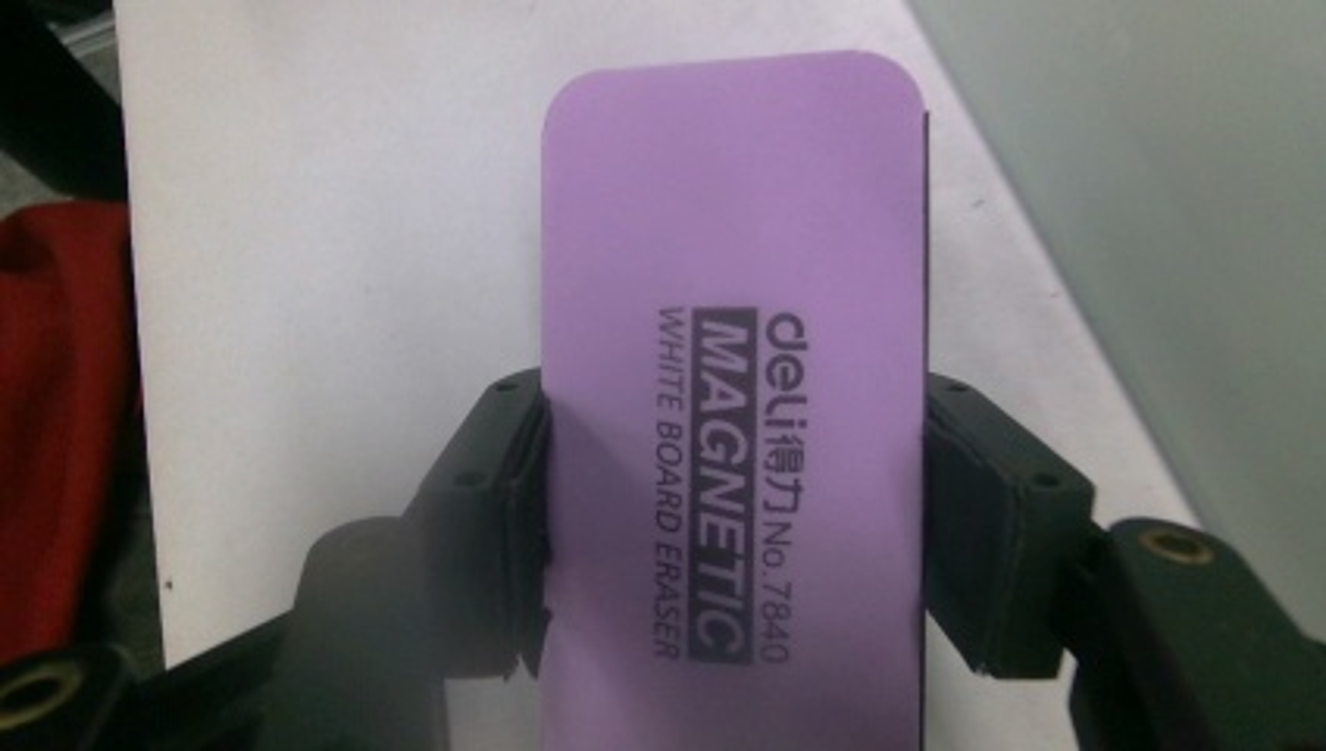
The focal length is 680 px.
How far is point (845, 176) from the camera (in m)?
0.078
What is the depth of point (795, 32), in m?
0.155
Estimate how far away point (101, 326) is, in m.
0.223
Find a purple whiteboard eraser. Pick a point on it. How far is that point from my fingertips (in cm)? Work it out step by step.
Where the fingertips would meet: at (715, 414), depth ≈ 11.2 cm
Purple whiteboard eraser: at (733, 170), depth ≈ 8.0 cm
Ahead = object depth - fingertip depth = 8.0 - 11.2 = -3.2 cm
Right of the fingertips ≈ 0.0 cm
Down from the fingertips ≈ -3.1 cm
Total distance = sqrt(ahead^2 + right^2 + down^2) = sqrt((-3.2)^2 + 0.0^2 + (-3.1)^2) = 4.5 cm
